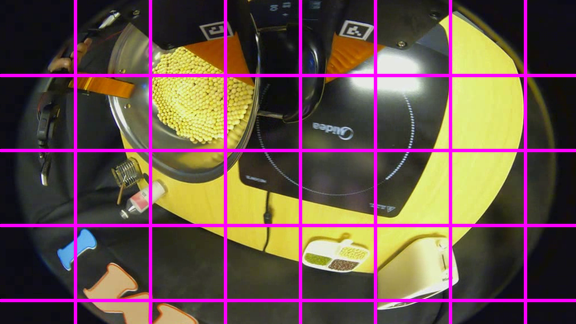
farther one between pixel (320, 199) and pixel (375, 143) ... Pixel (320, 199)
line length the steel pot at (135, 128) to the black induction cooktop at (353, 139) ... 305 millimeters
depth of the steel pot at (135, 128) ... 192 millimeters
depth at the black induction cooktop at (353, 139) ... 206 millimeters
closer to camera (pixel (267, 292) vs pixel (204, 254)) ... Pixel (267, 292)
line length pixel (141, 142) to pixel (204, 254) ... 401 millimeters
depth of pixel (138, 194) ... 385 millimeters
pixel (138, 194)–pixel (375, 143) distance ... 585 millimeters
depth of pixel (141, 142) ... 195 millimeters
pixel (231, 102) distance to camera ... 184 millimeters
